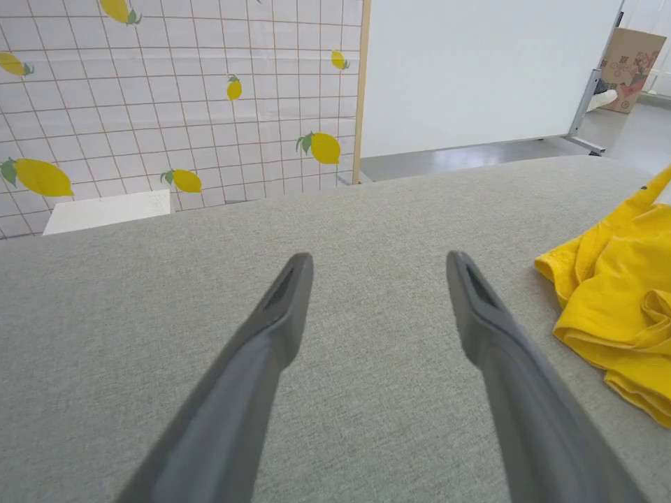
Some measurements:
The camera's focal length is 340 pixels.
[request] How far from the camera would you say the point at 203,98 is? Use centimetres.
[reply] 71.3 centimetres
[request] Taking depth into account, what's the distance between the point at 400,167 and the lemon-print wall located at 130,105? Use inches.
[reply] 33.5 inches
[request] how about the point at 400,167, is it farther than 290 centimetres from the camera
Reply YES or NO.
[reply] NO
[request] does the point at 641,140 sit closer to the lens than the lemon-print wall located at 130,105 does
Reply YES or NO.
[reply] NO
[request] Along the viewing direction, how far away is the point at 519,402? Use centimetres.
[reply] 6.1 centimetres
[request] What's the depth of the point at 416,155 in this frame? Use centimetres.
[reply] 123.8 centimetres
